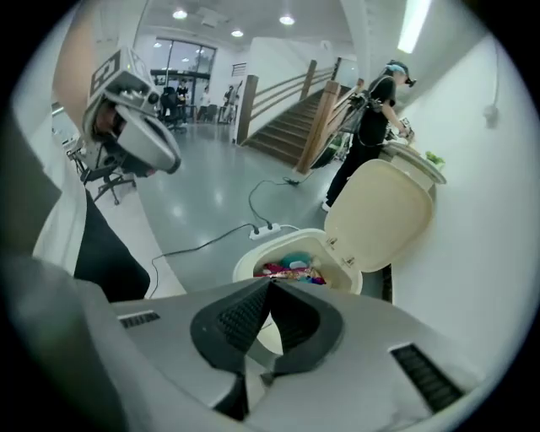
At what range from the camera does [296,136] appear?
2349mm

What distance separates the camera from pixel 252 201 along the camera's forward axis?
1.122 meters

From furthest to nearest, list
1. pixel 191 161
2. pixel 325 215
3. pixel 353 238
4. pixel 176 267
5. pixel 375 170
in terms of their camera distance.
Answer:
pixel 191 161 → pixel 325 215 → pixel 176 267 → pixel 353 238 → pixel 375 170

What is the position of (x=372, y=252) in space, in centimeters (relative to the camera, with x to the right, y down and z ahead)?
(25.0, 9.5, 25.1)

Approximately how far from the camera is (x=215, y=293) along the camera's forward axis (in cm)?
6.7

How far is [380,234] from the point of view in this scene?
236 millimetres

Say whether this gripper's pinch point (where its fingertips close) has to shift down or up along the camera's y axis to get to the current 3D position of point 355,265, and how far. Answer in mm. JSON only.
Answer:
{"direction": "down", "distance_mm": 84}

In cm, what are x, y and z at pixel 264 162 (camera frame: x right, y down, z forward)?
(-7.0, -81.3, 194.1)

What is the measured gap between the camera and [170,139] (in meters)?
0.133

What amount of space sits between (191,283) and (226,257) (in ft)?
0.767

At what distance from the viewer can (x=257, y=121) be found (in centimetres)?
242.3

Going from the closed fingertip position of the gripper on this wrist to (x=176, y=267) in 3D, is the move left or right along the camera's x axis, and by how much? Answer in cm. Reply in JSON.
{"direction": "left", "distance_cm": 48.0}

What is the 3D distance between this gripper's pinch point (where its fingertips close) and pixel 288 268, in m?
0.314

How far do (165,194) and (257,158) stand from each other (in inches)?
59.83

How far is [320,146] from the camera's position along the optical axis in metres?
1.849

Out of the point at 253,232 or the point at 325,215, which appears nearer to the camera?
the point at 253,232

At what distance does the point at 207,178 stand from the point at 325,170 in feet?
7.328

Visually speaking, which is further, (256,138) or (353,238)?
(256,138)

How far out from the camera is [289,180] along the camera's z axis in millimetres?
1619

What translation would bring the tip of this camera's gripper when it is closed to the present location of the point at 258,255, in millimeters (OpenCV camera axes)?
(-16, 41, 171)

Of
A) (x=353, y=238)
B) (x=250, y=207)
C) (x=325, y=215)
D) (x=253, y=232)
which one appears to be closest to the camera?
(x=353, y=238)

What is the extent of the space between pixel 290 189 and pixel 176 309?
147.8 cm

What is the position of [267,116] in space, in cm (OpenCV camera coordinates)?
(-4.3, -223.9, 253.4)

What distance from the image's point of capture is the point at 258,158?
2.037 meters

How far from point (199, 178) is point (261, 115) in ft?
7.287

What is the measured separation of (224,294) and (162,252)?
0.801 meters

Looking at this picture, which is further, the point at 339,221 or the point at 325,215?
the point at 325,215
